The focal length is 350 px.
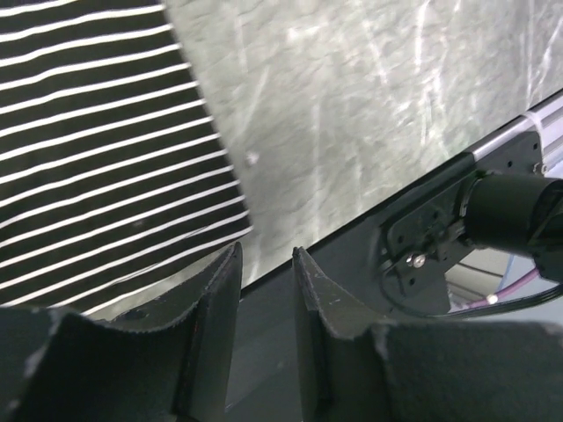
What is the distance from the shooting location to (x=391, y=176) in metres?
0.26

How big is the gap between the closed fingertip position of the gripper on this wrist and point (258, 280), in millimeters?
81

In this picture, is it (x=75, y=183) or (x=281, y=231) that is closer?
(x=75, y=183)

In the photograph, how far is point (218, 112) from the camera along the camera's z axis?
0.20 metres

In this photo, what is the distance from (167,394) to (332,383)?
0.03 metres

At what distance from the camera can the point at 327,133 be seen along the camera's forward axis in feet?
0.76

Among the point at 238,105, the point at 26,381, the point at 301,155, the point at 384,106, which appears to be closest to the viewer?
the point at 26,381

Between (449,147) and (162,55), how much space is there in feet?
0.76

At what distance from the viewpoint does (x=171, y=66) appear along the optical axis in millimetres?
182

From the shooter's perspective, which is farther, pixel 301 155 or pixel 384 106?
pixel 384 106

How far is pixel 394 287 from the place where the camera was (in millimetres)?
278

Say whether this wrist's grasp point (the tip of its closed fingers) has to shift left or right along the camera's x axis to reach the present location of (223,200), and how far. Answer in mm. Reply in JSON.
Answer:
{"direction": "left", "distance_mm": 28}

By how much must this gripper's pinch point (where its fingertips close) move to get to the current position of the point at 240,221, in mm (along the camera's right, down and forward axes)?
(-19, -13, 64)

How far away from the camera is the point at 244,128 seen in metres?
0.20

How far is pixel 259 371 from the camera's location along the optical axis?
0.24 m

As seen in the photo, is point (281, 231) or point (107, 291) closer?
point (107, 291)

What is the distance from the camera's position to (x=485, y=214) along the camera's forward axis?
0.871 feet

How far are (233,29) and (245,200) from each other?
98 millimetres

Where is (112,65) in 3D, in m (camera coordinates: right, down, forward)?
(-0.084, -0.074, 0.170)

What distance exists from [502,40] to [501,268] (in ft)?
0.71

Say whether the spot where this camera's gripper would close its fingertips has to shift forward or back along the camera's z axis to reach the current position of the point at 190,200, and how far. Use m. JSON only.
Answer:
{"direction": "forward", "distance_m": 0.049}

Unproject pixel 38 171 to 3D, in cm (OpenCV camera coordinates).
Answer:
(-11.6, -2.0, 16.3)

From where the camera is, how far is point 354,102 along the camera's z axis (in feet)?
0.78

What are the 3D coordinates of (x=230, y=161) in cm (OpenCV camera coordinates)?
(-2.9, -3.1, 20.5)

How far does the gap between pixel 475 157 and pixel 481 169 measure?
0.01 m

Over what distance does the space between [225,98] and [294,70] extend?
1.92 inches

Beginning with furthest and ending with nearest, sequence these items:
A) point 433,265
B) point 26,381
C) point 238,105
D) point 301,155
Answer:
point 433,265 → point 301,155 → point 238,105 → point 26,381
